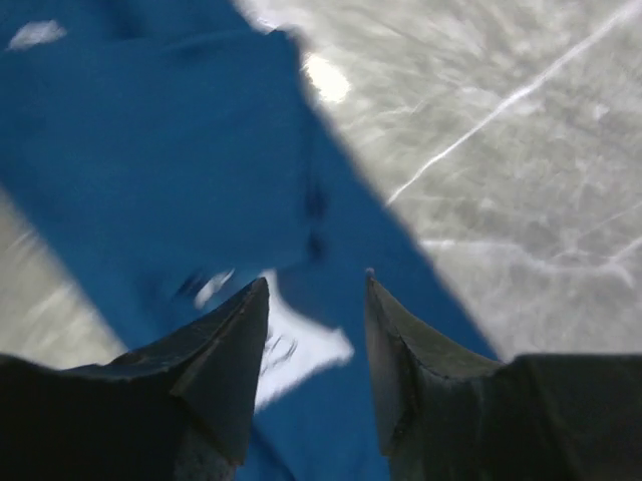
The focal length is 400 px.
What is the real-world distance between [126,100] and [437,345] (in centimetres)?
26.4

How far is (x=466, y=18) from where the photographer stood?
0.223m

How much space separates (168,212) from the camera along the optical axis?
0.276m

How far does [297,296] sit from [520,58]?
0.669ft

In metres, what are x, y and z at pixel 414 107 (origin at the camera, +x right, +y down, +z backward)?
(0.052, -0.080, -0.240)

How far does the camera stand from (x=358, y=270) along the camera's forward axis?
0.266m

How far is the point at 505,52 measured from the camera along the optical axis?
0.224m

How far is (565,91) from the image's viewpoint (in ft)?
0.735

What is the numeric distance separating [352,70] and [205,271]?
0.172 m

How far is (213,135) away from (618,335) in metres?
0.295

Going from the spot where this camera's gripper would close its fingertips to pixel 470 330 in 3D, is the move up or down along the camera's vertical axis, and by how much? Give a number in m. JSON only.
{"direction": "down", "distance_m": 0.044}

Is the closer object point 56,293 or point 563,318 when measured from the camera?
point 563,318

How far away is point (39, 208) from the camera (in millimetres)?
289

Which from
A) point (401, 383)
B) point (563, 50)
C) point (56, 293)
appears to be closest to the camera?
point (401, 383)

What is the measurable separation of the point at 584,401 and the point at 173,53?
28.6 centimetres

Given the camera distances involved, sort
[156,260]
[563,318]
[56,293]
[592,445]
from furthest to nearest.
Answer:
[56,293] → [156,260] → [563,318] → [592,445]

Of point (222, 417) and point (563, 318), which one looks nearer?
point (222, 417)

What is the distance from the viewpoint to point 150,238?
0.284 metres

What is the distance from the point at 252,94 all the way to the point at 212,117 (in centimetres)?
3.1

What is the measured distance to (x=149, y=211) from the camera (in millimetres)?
277

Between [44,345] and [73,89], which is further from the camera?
[44,345]

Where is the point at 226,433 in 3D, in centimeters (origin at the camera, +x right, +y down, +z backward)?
(-2.4, 4.5, -9.1)

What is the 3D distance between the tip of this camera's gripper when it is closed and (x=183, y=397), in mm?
86

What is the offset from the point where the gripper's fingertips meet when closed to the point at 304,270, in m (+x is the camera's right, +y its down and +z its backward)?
(-0.012, 0.003, -0.122)

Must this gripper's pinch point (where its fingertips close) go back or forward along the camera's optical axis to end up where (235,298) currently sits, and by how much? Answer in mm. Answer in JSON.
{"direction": "back", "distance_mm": 29}

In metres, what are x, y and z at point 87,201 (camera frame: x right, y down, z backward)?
(-0.172, -0.026, -0.279)

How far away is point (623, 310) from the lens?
24.9cm
